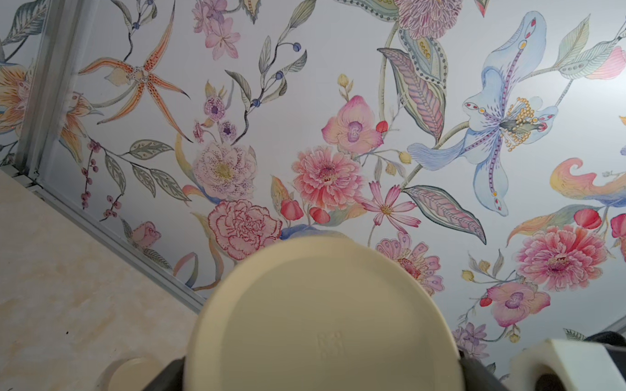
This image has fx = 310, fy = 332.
what depth is the point at (240, 101) at
20.5 inches

How much greater is the camera distance to the point at (330, 221) than to the point at (459, 155)?
3.2 inches

From this vantage point, how far off is the point at (329, 0)?
17.6 inches

Less than 4.9 inches from the camera: is that where the point at (293, 313) is? Answer yes or no.
Yes

depth from camera for the point at (62, 118)
23.6 inches

Give me the range from the camera to the point at (373, 50).
17.9 inches

Roughly how far is the point at (459, 155) from the point at (329, 0) in the actual scene?
11.4 inches

